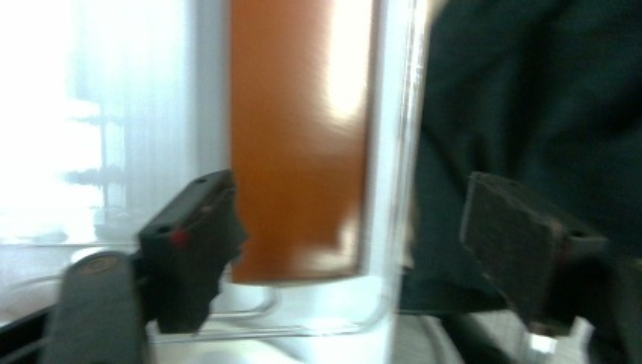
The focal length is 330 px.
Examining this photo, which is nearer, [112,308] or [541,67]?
[112,308]

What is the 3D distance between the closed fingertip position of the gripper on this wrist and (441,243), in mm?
201

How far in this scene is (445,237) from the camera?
0.281 meters

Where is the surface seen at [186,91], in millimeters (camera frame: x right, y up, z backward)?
(-63, 42, -154)

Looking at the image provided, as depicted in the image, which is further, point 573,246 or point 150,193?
point 150,193

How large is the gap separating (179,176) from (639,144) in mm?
294

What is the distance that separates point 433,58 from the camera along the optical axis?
262 mm

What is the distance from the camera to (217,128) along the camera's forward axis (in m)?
0.159

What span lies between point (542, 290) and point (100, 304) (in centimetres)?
8.6

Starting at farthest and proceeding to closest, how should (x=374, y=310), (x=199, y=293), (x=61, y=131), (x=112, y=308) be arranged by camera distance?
(x=374, y=310), (x=61, y=131), (x=199, y=293), (x=112, y=308)

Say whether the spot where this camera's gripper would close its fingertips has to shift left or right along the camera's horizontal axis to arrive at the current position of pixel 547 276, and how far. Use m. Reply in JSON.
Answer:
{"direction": "right", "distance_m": 0.038}

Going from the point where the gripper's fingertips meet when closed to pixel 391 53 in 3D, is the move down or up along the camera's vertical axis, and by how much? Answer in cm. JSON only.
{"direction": "up", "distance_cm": 7.3}

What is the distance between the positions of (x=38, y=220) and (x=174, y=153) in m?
0.068

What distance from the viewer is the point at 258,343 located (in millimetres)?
182

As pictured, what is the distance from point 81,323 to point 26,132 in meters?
0.136

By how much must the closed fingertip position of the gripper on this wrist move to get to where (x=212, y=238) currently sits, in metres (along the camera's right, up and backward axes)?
(-0.037, -0.007, 0.032)

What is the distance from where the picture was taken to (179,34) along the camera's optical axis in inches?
5.85

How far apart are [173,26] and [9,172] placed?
0.319 feet

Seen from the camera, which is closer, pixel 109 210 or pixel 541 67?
pixel 109 210

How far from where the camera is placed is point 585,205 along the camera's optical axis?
9.48 inches

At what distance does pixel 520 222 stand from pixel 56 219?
18.6 cm

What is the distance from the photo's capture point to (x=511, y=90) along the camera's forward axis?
25.7 centimetres

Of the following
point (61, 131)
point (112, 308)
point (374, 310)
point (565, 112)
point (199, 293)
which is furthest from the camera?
point (565, 112)

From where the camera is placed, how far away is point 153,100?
15.1 centimetres

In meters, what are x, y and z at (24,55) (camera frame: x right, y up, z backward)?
(-0.126, 0.054, -0.139)

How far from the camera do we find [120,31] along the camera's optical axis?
144 millimetres

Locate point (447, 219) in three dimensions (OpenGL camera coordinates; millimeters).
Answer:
(106, -31, -276)
